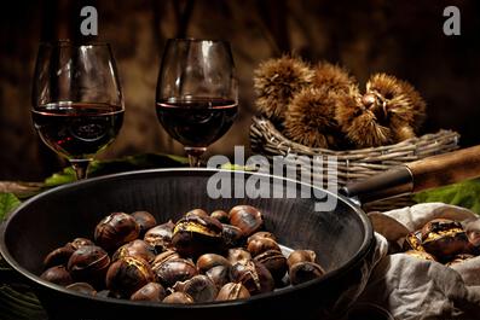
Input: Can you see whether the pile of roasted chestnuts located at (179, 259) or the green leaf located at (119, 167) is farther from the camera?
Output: the green leaf
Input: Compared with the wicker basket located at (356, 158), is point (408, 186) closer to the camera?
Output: yes
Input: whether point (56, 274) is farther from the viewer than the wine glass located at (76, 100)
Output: no
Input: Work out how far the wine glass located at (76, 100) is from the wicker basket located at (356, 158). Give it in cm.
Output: 29.3 cm
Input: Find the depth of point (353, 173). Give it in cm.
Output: 106.4 cm
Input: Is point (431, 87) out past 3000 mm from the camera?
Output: no
